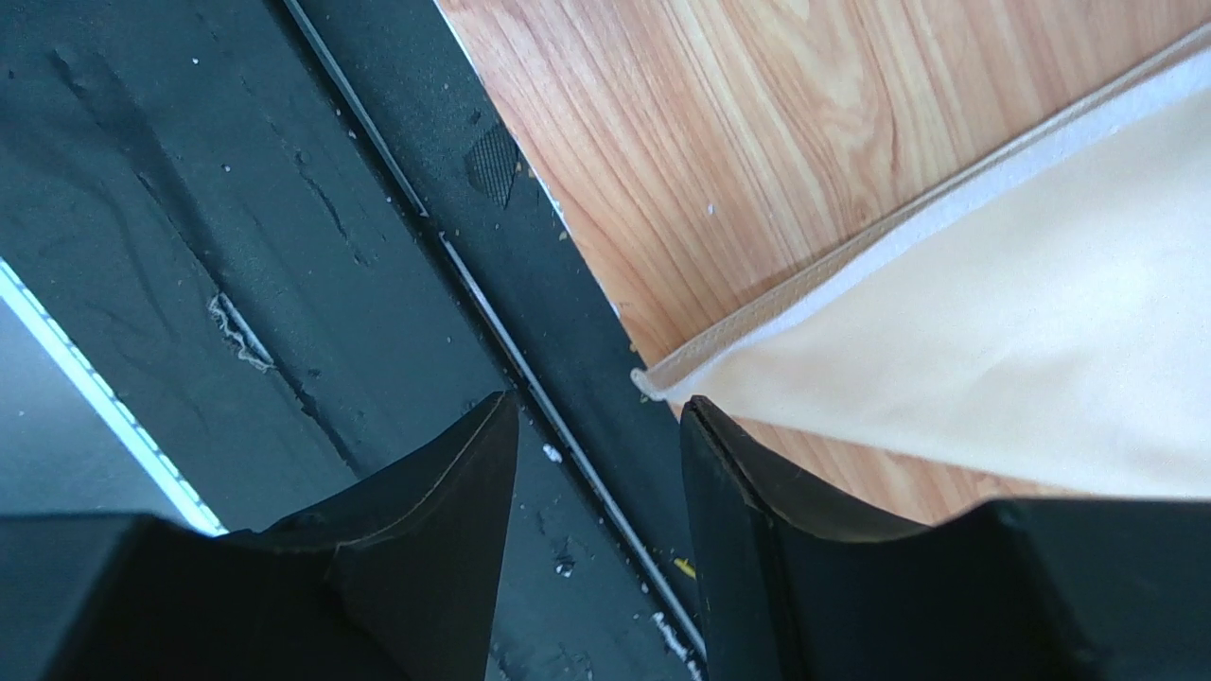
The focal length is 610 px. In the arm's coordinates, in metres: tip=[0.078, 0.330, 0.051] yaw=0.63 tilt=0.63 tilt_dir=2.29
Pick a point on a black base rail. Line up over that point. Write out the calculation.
Black base rail: at (214, 213)
Where the gripper would land: (606, 357)
Gap right in the picture ≈ -0.116 m
Gap up in the picture ≈ 0.046 m
Picture right, in the arm's axes = (cos(yaw), sin(yaw)) = (cos(0.63), sin(0.63)) = (0.808, 0.589)
Picture up, in the arm's axes = (-sin(yaw), cos(yaw)) = (-0.589, 0.808)
Move = gap right × picture right + gap up × picture up = -0.116 × (0.808, 0.589) + 0.046 × (-0.589, 0.808) = (-0.121, -0.031) m
Goal = tip + move = (0.078, 0.330) + (-0.121, -0.031) = (-0.043, 0.299) m
Distance to move = √((-0.121)² + (-0.031)²) = 0.125 m
Lined up to begin with (within 0.02 m)? 0.125 ≥ 0.02, so no
